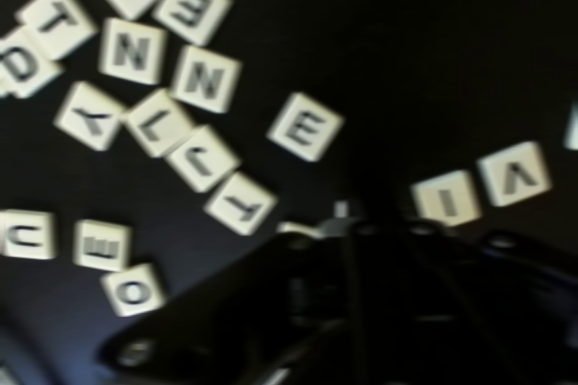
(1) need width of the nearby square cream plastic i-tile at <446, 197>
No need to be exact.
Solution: 2 centimetres.
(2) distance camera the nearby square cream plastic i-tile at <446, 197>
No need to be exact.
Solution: 17 centimetres.
